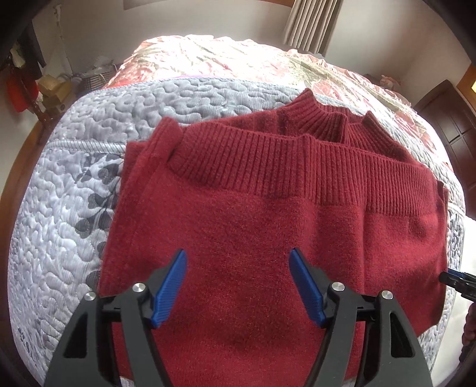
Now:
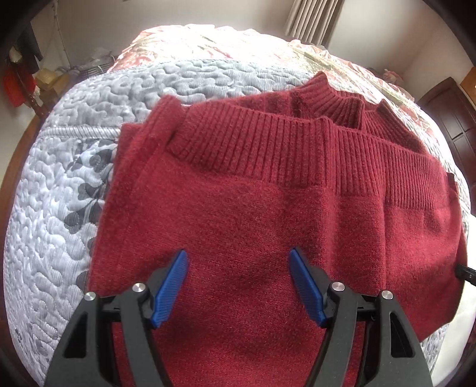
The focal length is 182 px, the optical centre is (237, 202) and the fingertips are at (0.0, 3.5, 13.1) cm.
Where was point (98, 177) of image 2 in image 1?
[106, 188]
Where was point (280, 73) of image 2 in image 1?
[270, 91]
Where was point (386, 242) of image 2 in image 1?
[365, 247]
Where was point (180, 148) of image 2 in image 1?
[178, 165]
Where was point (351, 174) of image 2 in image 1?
[331, 185]
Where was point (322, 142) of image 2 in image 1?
[302, 157]
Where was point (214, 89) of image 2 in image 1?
[209, 109]
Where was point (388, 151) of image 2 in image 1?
[371, 162]
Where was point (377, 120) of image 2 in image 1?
[362, 132]
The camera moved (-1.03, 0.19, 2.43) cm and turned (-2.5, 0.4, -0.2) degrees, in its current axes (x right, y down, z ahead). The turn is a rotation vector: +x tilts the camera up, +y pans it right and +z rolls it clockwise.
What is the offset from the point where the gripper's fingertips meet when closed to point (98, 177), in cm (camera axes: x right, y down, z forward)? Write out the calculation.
Match in image 1: (106, 188)
Lens distortion: too large to triangulate
Depth: about 14.7 cm
Right of the camera: about -14.4 cm
Down from the camera: about -2.6 cm
Offset = (right, down, depth) - fingertips = (-14.4, -2.6, 14.7) - (0.0, 3.5, 13.1) = (-14.4, -6.1, 1.6) cm
If I closed now, would that point be between the fingertips? no
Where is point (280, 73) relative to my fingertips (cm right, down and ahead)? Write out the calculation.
Match in image 1: (270, 91)
Lens distortion: too large to triangulate
Depth: about 19.1 cm
Right of the camera: about 5.7 cm
Down from the camera: about -16.9 cm
Offset = (right, down, depth) - fingertips = (5.7, -16.9, 19.1) - (0.0, 3.5, 13.1) = (5.7, -20.4, 6.0) cm
If I closed now, would that point be between the fingertips? no
